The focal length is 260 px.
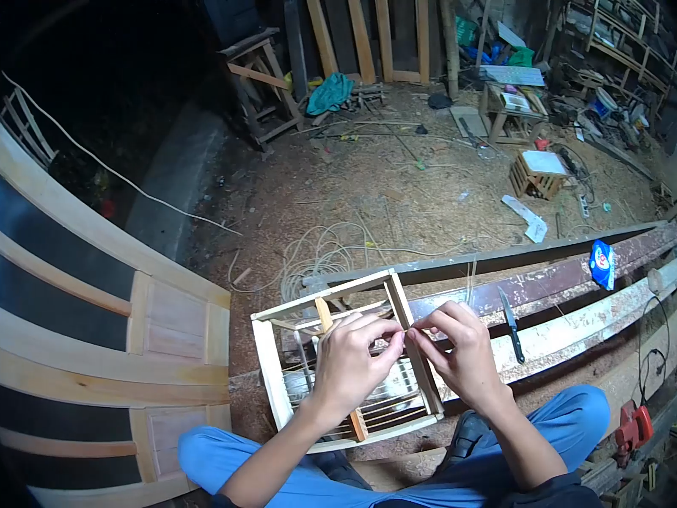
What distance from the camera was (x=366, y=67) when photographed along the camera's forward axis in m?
1.92

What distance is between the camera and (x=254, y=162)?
1.88m

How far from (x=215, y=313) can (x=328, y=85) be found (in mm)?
1825

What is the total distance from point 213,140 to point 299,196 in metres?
1.40

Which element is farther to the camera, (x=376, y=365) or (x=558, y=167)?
(x=558, y=167)

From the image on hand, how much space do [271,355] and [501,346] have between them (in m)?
0.58

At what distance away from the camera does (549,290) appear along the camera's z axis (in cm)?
57.9

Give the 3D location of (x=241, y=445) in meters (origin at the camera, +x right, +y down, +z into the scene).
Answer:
(-0.168, 0.316, 0.323)

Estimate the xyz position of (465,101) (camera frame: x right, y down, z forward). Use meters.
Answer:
(1.015, -1.266, 1.675)

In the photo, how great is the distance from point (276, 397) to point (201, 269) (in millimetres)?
1523

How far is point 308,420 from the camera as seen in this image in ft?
0.77

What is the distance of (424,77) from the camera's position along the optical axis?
6.057ft

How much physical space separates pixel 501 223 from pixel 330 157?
119.9cm

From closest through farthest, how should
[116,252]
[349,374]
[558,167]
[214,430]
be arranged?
1. [349,374]
2. [214,430]
3. [116,252]
4. [558,167]

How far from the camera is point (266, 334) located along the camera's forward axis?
1.185 ft

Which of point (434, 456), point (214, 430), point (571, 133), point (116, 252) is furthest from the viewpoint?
point (571, 133)

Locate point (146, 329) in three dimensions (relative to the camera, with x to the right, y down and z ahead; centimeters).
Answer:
(-75.9, 29.0, 78.1)

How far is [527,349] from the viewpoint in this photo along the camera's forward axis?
0.54 meters

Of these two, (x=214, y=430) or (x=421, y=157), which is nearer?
(x=214, y=430)

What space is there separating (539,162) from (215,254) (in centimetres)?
208.0

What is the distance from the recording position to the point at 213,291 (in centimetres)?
127.7

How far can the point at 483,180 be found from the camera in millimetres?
1405

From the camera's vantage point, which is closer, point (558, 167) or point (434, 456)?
point (434, 456)
